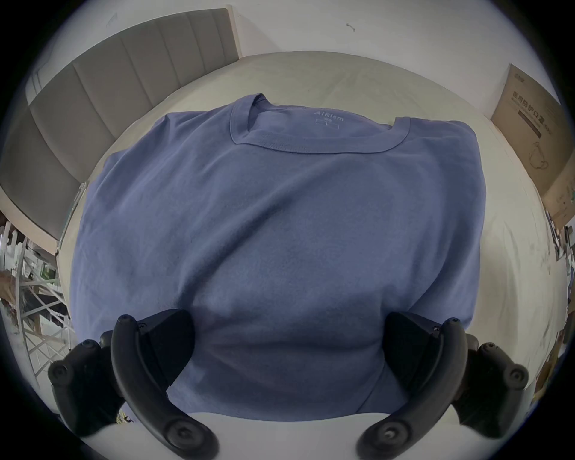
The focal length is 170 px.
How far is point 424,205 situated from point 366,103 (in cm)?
17.2

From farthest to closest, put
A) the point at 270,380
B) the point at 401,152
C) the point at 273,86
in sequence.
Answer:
1. the point at 273,86
2. the point at 401,152
3. the point at 270,380

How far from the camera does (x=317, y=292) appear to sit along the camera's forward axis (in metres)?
0.078

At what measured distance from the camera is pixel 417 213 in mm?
88

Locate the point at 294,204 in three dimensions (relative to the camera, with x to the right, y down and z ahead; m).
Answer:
(0.004, -0.015, 0.094)

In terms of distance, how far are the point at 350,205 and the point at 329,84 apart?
25.5 cm

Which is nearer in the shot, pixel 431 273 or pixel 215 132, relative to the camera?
pixel 431 273

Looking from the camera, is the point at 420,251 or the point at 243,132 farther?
the point at 243,132

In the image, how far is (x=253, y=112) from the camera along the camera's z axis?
13.8 centimetres

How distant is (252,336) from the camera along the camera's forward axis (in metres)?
0.076

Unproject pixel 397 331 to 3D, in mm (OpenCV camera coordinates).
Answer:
(55, 51, 64)

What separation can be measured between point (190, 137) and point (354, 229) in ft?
0.483

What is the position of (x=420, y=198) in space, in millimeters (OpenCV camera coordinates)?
(89, -22, 91)

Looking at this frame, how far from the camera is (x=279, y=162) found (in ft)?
0.343

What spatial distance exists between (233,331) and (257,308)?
21mm

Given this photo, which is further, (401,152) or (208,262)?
(401,152)

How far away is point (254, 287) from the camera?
0.081 m

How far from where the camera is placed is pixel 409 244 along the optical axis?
83 mm

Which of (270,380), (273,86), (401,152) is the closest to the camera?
(270,380)

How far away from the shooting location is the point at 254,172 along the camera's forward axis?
102 mm

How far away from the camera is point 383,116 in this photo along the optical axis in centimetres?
15.1

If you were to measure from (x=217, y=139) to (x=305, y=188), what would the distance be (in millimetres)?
84
